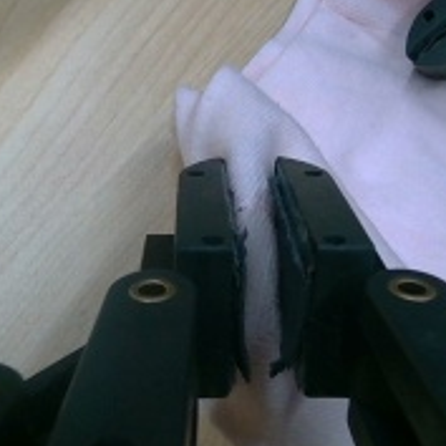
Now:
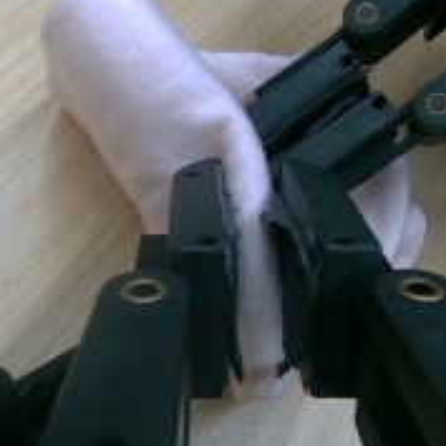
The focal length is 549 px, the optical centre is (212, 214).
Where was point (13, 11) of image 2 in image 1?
out of view
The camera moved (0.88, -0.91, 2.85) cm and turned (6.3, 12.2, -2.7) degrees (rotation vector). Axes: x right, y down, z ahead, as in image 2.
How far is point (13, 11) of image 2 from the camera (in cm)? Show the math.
Same point in image 1: out of view, so can't triangulate
Depth ≈ 16.0 cm
